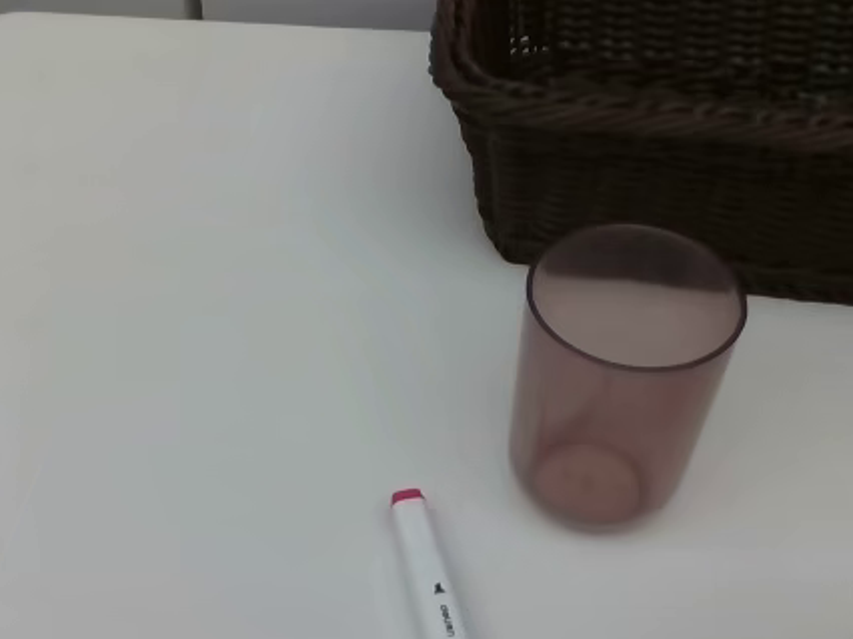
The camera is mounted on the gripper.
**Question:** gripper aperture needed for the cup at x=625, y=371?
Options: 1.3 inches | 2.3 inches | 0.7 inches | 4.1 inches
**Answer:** 2.3 inches

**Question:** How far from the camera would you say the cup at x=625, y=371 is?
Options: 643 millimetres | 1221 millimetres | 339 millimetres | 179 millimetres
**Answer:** 339 millimetres

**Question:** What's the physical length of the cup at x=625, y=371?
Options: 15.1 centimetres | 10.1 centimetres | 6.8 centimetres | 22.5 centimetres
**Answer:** 10.1 centimetres

